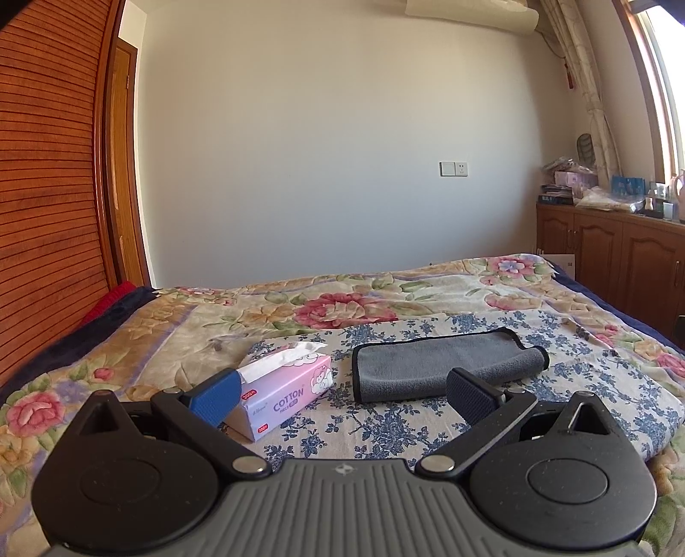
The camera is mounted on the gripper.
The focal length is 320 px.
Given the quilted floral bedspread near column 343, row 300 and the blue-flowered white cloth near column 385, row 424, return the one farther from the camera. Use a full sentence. When the quilted floral bedspread near column 343, row 300 and the blue-flowered white cloth near column 385, row 424 are compared by camera distance, the farther is the quilted floral bedspread.
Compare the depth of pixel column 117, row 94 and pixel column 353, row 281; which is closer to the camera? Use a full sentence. From the camera's viewpoint, the closer of pixel column 117, row 94 and pixel column 353, row 281 is pixel column 353, row 281.
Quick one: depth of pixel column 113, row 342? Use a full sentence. As far as I can tell, pixel column 113, row 342 is 59.2 centimetres from the camera.
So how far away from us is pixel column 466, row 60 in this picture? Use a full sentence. The z-distance from the camera to pixel column 466, row 60 is 148.2 centimetres.
